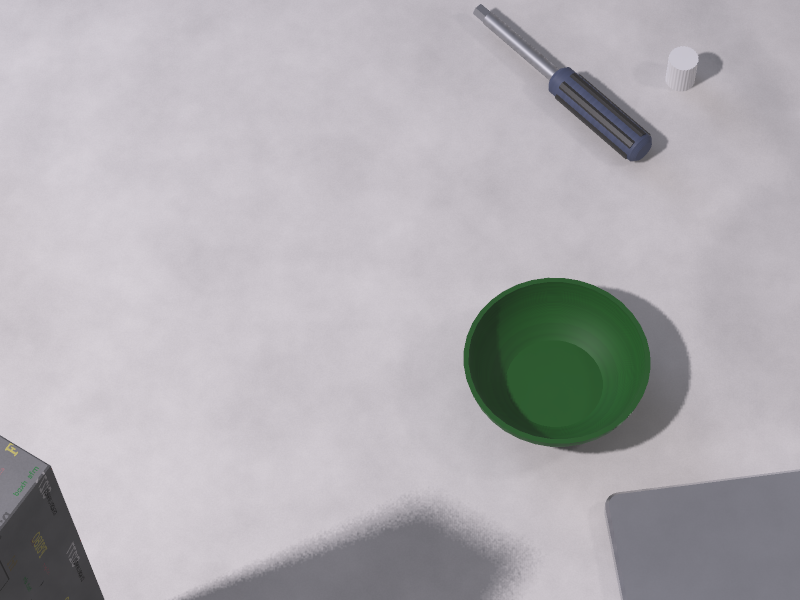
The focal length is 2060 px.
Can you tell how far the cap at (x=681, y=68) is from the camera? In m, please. 1.32 m
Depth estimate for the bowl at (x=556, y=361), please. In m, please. 1.24 m
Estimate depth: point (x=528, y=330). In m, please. 1.25 m
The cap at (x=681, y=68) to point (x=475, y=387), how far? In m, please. 0.27 m
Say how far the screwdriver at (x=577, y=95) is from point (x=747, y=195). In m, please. 0.13 m
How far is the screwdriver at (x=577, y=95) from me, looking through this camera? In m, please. 1.32 m
